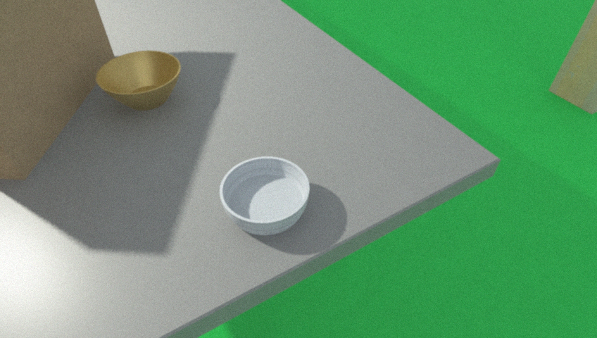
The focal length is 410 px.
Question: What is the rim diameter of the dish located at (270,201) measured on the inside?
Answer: 8.0 centimeters

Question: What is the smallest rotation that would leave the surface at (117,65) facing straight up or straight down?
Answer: 66 degrees

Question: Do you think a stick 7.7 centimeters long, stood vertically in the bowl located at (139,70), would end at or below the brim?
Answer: no

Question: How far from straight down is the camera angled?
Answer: 45 degrees

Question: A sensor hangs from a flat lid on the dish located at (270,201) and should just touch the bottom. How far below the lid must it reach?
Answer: 2.0 centimeters

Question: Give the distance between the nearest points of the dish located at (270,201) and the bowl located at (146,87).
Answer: 15.4 centimeters

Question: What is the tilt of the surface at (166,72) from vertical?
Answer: 32 degrees

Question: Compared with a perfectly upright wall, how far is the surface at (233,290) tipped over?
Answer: 90 degrees

